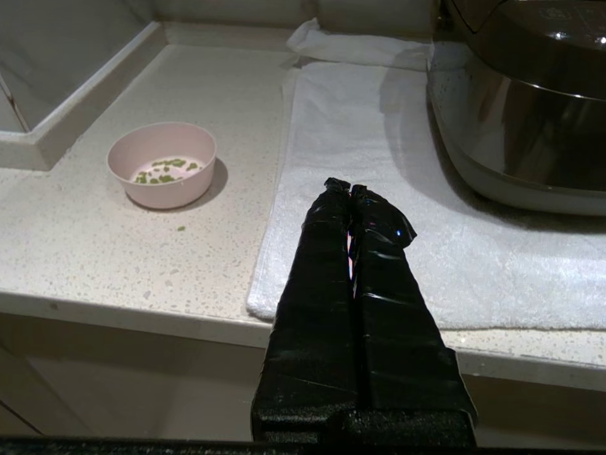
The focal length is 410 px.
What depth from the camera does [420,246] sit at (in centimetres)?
41.4

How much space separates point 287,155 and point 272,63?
0.290 m

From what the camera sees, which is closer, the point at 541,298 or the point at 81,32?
the point at 541,298

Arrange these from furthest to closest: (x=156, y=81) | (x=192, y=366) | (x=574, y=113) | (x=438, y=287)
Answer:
(x=156, y=81) → (x=192, y=366) → (x=438, y=287) → (x=574, y=113)

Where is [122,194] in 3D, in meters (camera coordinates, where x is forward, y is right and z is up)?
(0.479, -0.209, 0.038)

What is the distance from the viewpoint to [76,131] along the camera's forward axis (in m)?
0.560

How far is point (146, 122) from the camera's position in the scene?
59.5 cm

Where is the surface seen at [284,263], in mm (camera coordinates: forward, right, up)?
(395, -18, -34)

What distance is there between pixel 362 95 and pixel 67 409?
0.670 m

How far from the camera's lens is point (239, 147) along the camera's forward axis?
552 millimetres

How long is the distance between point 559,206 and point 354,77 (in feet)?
1.281

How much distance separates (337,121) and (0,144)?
1.389 ft

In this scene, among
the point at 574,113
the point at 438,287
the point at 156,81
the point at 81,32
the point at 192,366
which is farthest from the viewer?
the point at 156,81

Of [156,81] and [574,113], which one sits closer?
[574,113]

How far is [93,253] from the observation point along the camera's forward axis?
0.416 meters

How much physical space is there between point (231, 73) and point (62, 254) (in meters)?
0.436

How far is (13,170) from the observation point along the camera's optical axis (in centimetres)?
51.2

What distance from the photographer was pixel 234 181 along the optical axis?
0.501m

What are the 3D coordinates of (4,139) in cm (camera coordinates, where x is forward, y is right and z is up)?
(48.9, -35.4, 10.4)

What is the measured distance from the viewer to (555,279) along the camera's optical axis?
38.7 centimetres

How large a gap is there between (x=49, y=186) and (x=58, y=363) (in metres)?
0.225

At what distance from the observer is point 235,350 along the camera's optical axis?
407 mm

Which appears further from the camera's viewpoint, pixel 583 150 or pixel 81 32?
pixel 81 32
